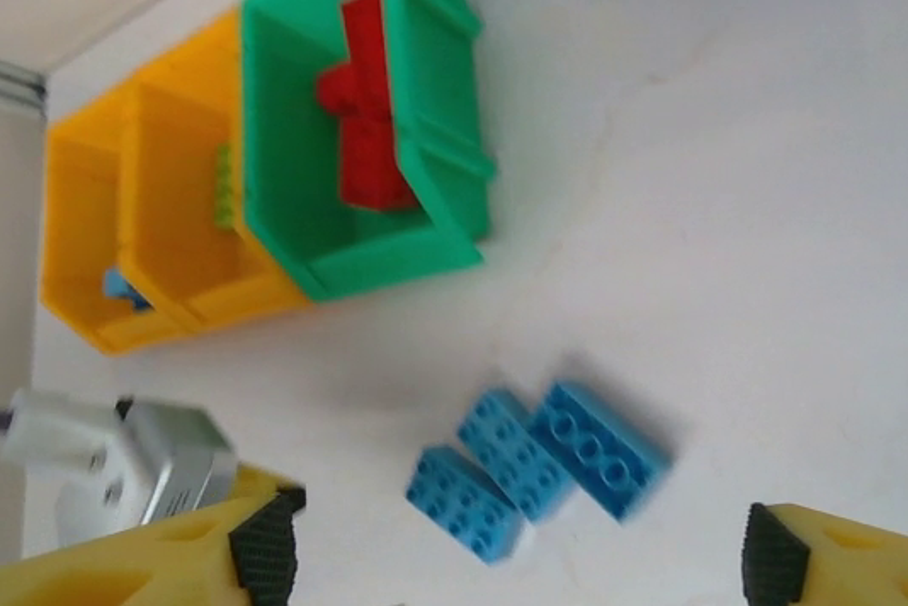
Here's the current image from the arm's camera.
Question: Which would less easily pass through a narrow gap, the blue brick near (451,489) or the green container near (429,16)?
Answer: the green container

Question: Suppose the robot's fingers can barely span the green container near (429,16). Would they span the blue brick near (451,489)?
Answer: yes

